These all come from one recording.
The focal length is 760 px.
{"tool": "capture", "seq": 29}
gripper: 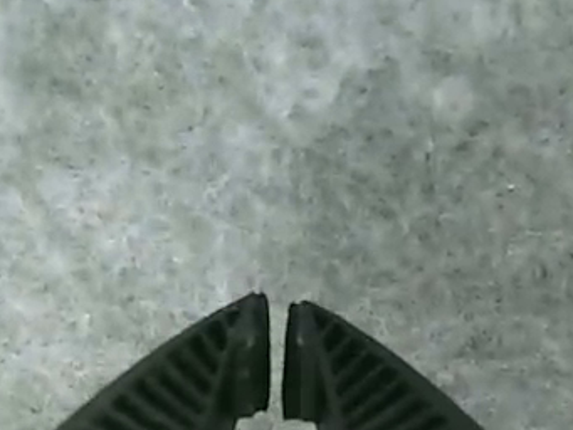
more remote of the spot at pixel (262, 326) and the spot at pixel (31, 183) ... The spot at pixel (31, 183).
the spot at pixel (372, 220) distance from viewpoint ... 14.0 centimeters.
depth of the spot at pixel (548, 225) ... 13.7 centimeters.
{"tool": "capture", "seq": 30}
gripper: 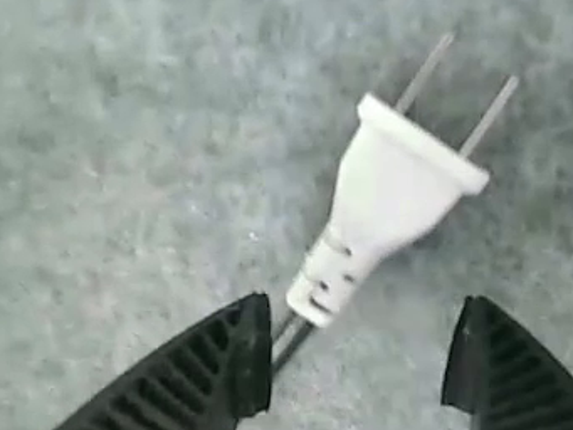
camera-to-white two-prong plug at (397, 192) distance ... 12.3 centimeters.
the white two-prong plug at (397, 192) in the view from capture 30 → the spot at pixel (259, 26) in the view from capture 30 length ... 4.0 centimeters.
